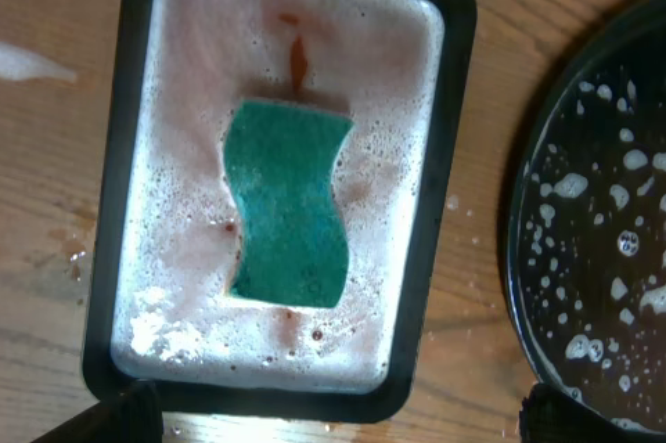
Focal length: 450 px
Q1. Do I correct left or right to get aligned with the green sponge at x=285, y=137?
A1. left

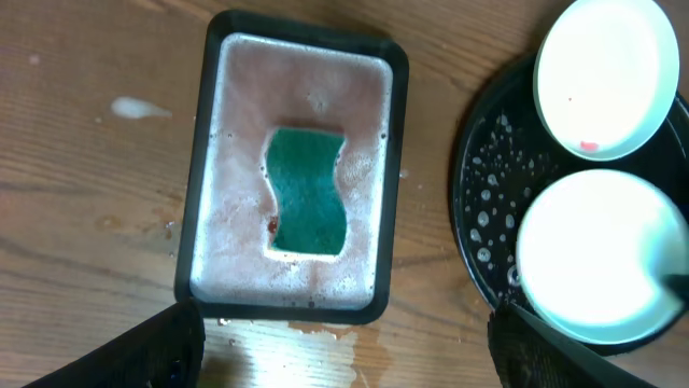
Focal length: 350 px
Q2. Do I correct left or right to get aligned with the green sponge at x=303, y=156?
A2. left

